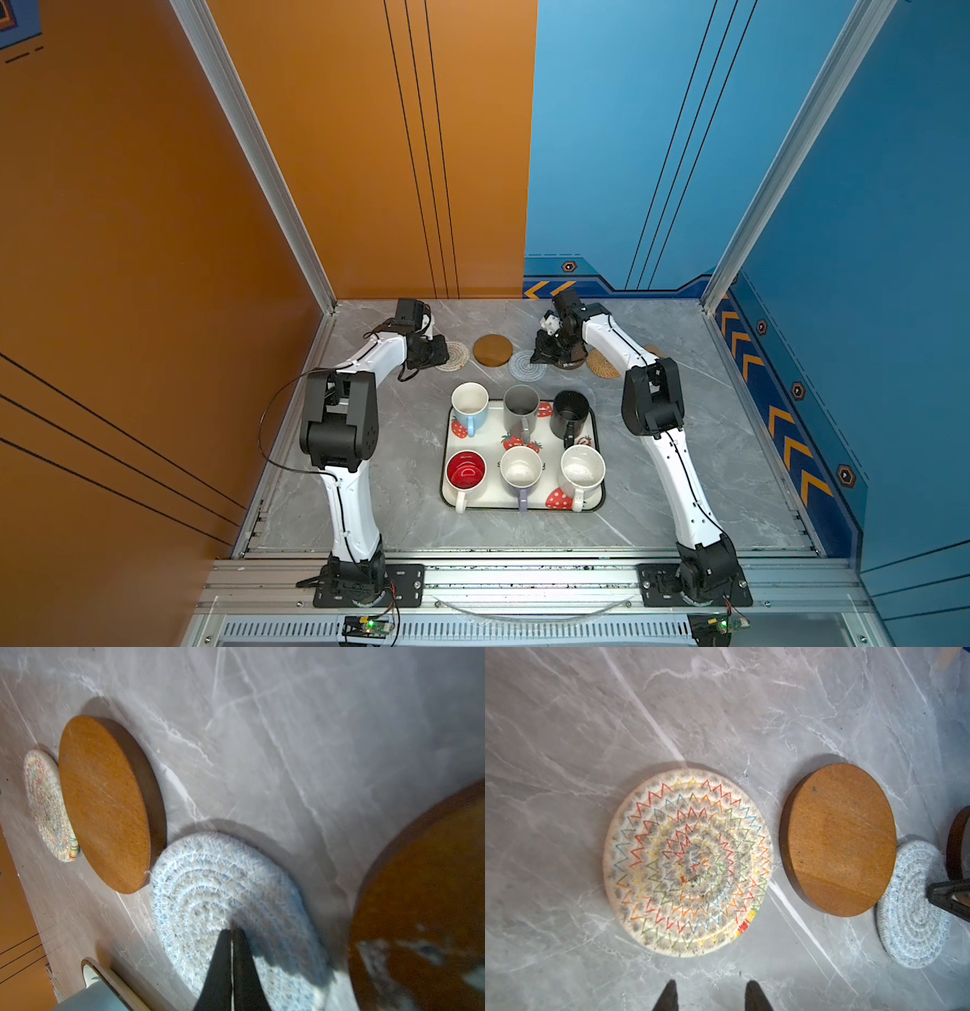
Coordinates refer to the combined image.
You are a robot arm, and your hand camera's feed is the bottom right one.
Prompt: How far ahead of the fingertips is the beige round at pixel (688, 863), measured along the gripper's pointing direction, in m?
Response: 0.07 m

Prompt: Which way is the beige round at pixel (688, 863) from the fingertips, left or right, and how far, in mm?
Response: left 13 mm

